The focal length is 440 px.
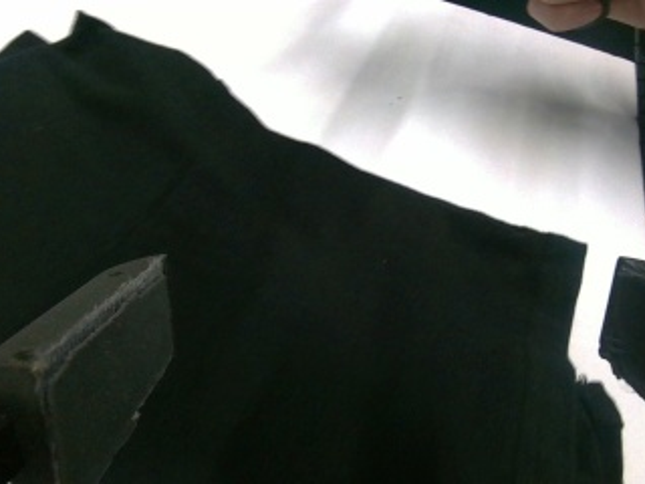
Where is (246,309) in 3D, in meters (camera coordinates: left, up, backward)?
(0.031, -0.028, -0.183)

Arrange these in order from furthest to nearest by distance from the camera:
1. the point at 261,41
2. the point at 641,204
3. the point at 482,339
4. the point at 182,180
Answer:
the point at 261,41, the point at 641,204, the point at 182,180, the point at 482,339

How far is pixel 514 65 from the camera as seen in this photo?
0.32m

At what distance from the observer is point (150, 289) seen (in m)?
0.08

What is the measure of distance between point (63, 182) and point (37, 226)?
0.087ft

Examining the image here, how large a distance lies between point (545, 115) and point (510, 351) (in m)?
0.19

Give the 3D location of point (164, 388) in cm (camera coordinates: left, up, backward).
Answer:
(5.7, -5.3, -16.3)

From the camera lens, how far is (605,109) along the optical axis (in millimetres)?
304

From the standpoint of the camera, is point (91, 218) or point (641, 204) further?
point (641, 204)

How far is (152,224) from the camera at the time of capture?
0.669 ft

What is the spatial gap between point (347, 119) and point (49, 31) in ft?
0.64

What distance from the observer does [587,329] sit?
0.657 ft

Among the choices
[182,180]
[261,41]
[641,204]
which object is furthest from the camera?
[261,41]

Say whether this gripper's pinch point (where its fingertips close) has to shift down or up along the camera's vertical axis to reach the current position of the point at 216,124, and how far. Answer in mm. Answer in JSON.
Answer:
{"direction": "up", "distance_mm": 73}

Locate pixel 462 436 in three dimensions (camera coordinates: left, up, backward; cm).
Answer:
(-5.3, -7.4, -16.2)

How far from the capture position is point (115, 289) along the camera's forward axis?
72 mm

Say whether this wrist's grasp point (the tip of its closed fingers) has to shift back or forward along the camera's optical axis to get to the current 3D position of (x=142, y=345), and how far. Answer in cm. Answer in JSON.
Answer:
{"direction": "back", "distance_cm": 3.5}

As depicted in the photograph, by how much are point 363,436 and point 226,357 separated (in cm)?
5.9

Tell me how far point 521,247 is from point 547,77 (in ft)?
0.57

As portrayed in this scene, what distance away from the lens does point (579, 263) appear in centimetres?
22.1

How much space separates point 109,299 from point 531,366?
0.17m

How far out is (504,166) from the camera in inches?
10.17

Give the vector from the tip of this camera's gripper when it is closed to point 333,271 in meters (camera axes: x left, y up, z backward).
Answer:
(0.011, -0.006, -0.085)

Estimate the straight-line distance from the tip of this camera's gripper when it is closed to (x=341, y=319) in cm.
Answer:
7.6

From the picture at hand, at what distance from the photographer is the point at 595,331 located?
200 millimetres

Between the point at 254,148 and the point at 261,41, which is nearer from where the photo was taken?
the point at 254,148

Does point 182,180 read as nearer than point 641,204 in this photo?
Yes
